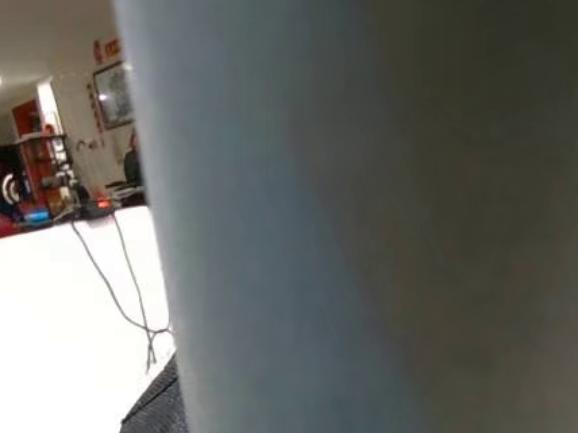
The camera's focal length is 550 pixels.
From the lens, the surface at x=247, y=159 is about 5 cm away.
The z-distance from the camera to the surface at x=455, y=51 is 5 cm.
Looking through the camera, the surface at x=368, y=167 is about 5 cm away.
The distance from the surface at x=247, y=159 to the surface at x=368, y=167 is 1 cm.
The surface at x=427, y=62 is at a depth of 5 cm.
From where the picture was taken, the surface at x=323, y=169 is about 5 cm away.
In this image, the depth of the surface at x=566, y=108 is roughly 5 cm.
The depth of the surface at x=166, y=43 is 5 cm.
